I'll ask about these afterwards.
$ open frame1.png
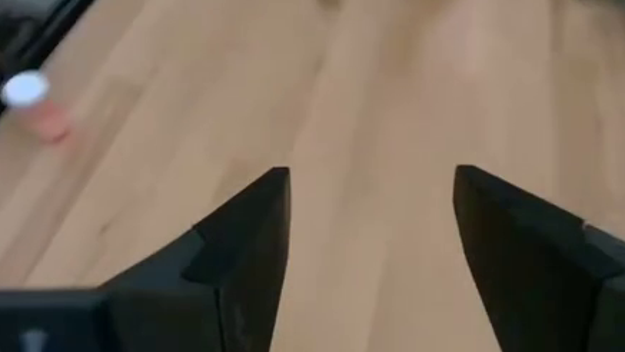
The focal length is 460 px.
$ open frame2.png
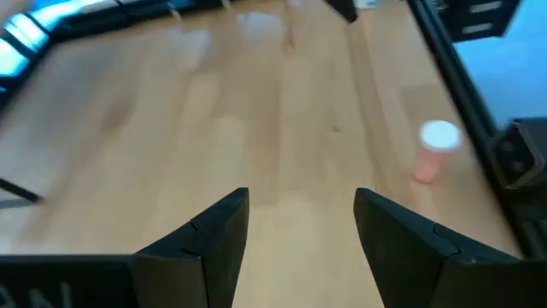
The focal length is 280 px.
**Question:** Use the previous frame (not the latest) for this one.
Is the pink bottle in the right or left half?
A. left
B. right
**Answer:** A

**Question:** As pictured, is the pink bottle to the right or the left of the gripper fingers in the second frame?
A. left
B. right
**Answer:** B

